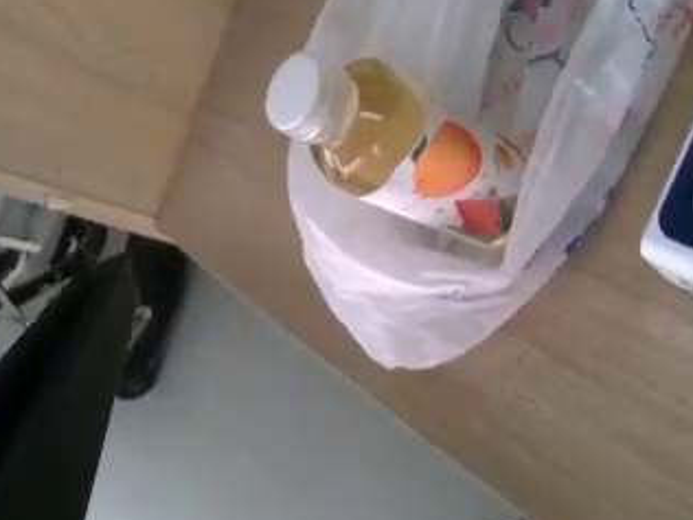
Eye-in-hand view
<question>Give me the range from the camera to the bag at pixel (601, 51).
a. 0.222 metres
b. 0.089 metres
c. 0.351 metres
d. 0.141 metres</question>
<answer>c.</answer>
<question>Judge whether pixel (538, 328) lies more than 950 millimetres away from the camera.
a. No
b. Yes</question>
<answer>a.</answer>
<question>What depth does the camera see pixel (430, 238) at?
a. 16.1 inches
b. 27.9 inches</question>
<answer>a.</answer>
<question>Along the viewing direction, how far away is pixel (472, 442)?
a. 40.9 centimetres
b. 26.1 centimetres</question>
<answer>a.</answer>
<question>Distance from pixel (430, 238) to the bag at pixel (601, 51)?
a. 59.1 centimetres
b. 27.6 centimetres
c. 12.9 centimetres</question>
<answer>c.</answer>
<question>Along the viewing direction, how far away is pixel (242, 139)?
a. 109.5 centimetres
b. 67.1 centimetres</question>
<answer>b.</answer>
